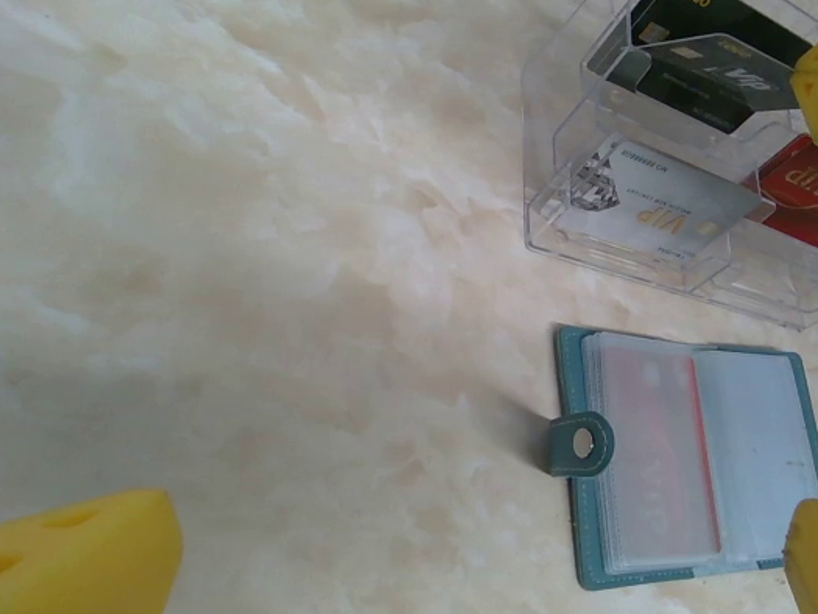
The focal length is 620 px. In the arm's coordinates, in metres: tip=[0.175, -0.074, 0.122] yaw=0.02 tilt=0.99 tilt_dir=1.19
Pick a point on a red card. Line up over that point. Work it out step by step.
Red card: at (662, 452)
Going straight down, the gripper lands at: (289, 548)
Offset right in the image ≈ 0.149 m
Offset up in the image ≈ 0.041 m
Image right, in the arm's axes = (cos(yaw), sin(yaw)) = (cos(0.02), sin(0.02)) = (1.000, 0.020)
Image up, in the arm's axes = (-sin(yaw), cos(yaw)) = (-0.020, 1.000)
Move = offset right * image right + offset up * image up = 0.149 * (1.000, 0.020) + 0.041 * (-0.020, 1.000) = (0.148, 0.044) m
New position = tip + move = (0.175, -0.074) + (0.148, 0.044) = (0.323, -0.030) m
Length of the move = sqrt(0.148^2 + 0.044^2) = 0.154 m
Lined up already (within 0.02 m)? 0.154 >= 0.02, so no
